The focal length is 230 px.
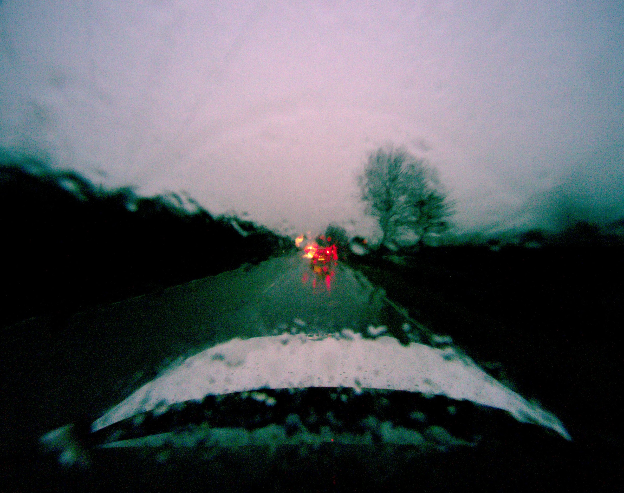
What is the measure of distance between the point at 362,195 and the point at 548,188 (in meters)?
19.1

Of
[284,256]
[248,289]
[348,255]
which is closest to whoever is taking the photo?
[248,289]

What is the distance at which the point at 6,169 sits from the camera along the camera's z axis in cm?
846

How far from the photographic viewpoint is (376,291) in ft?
26.3

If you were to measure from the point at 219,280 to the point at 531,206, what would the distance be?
1166 centimetres

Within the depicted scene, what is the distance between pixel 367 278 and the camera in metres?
11.2

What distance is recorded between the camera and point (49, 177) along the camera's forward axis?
9.73 meters

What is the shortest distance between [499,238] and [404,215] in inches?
725

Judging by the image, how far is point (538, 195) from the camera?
606 centimetres

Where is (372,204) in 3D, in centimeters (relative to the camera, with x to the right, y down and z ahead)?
(542, -389, 2252)

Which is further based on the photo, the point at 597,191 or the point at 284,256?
the point at 284,256

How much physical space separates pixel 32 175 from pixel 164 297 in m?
7.56

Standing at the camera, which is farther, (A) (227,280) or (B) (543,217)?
(A) (227,280)

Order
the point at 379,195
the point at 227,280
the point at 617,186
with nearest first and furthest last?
1. the point at 617,186
2. the point at 227,280
3. the point at 379,195

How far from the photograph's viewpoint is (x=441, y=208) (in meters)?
16.1

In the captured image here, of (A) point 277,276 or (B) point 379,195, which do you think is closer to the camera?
(A) point 277,276

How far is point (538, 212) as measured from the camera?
6117 mm

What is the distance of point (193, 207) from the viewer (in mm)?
20603

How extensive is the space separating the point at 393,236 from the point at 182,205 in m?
23.4

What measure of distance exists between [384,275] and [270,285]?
557cm

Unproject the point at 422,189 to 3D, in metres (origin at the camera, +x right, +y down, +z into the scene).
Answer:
(8.12, -4.19, 17.89)

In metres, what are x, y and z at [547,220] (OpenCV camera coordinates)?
(5.99, -0.64, 6.05)

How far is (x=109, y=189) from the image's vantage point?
12.7 meters
